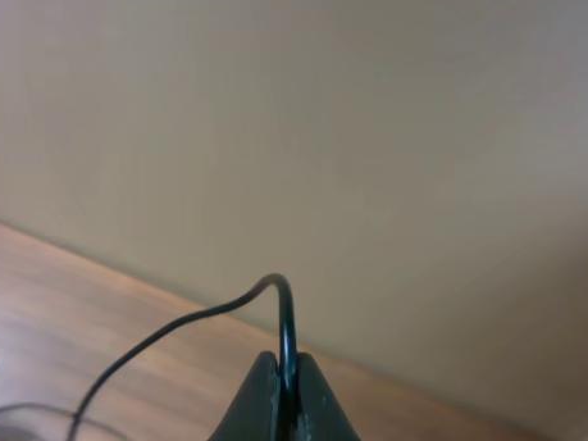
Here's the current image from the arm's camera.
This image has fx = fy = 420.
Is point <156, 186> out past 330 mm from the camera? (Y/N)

Y

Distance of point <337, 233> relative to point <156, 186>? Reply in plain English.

Straight line: 320 mm.

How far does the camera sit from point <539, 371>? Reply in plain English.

Close to 736 mm.

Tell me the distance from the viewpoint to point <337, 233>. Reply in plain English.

688 mm.

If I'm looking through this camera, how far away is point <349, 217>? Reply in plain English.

Its depth is about 670 mm.

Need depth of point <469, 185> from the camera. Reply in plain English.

604 mm or so.

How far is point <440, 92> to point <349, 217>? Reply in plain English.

It's about 228 mm.

